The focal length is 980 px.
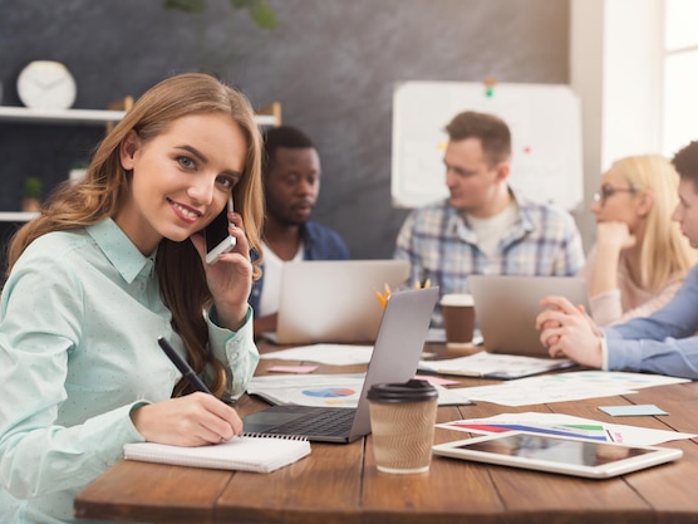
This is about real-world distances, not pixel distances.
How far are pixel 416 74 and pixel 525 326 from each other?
89.8 inches

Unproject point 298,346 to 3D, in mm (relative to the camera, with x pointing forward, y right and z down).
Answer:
(2552, -133, 220)

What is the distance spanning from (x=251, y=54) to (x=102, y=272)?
119 inches

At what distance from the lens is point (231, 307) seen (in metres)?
1.58

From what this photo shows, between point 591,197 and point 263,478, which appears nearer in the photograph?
point 263,478

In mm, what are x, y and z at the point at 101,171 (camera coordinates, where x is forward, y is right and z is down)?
(1491, -380, -138)

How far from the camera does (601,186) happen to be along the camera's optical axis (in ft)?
10.5

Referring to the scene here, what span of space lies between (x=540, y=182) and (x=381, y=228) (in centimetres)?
74

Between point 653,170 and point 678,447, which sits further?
point 653,170

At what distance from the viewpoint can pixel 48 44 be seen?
13.6ft

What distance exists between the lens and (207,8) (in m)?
4.27

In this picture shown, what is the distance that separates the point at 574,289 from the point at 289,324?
746 mm

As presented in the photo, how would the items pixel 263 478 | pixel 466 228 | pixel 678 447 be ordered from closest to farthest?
pixel 263 478 → pixel 678 447 → pixel 466 228

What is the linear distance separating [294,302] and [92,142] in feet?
6.41

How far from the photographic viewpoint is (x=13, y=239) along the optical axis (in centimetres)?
148

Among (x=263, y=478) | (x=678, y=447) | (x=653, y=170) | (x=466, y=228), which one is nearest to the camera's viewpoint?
(x=263, y=478)

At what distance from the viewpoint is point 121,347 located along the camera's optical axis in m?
1.38

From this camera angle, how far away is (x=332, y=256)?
12.5 ft

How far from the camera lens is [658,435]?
1307 millimetres

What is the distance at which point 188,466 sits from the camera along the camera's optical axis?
3.52 ft

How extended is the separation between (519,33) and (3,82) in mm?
2273

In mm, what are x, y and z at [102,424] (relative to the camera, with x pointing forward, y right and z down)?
(1147, -291, 191)

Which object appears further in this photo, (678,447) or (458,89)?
(458,89)
